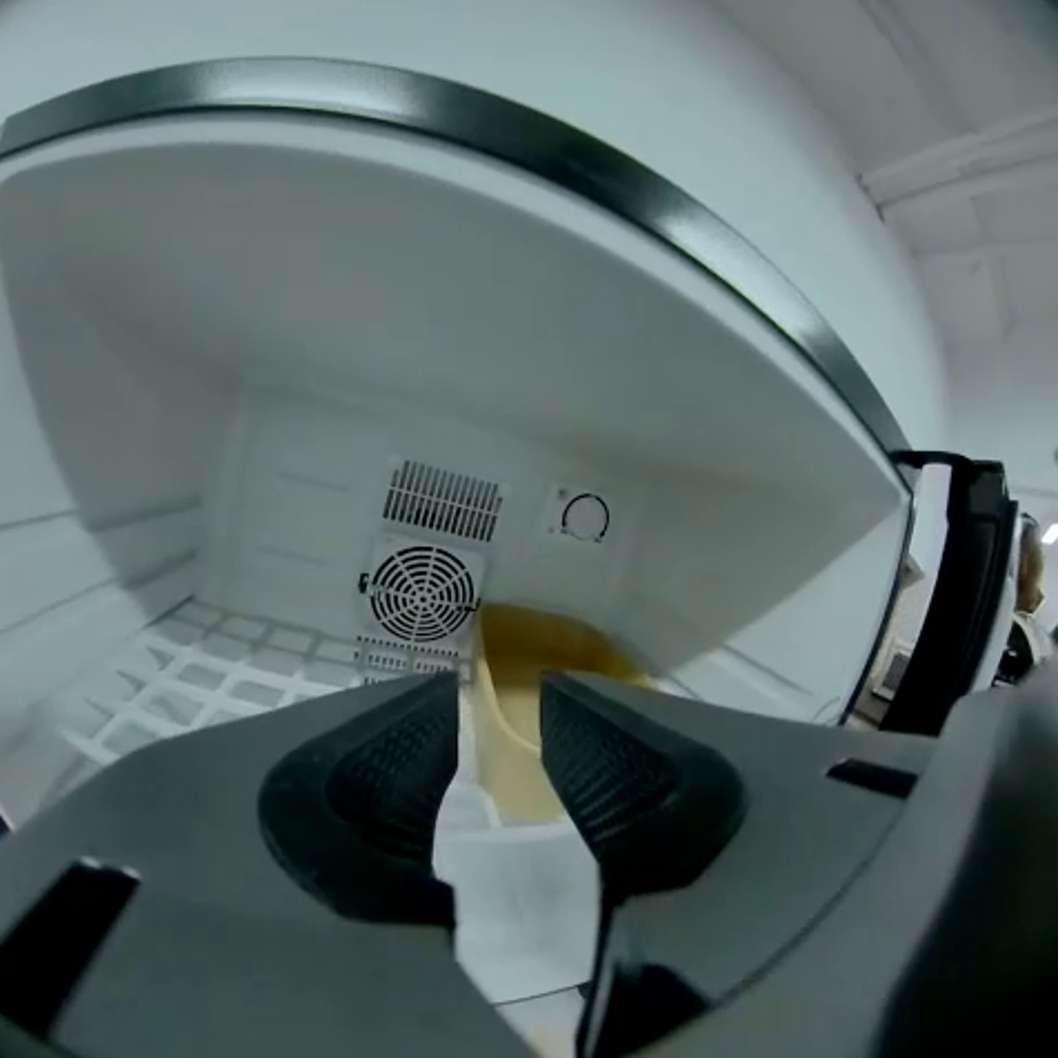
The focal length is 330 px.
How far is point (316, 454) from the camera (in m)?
0.238
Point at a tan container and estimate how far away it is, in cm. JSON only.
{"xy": [521, 643], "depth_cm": 27.9}
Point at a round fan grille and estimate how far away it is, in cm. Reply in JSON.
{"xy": [421, 590], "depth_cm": 25.7}
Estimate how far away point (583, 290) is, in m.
0.065
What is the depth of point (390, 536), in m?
0.254
